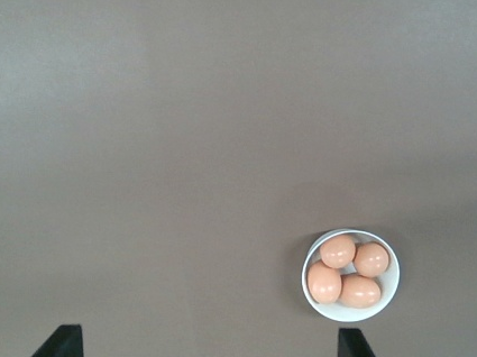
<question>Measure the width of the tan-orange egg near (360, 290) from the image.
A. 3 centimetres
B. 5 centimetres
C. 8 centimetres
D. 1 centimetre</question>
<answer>B.</answer>
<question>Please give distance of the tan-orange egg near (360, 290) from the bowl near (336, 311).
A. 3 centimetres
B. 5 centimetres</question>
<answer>B.</answer>
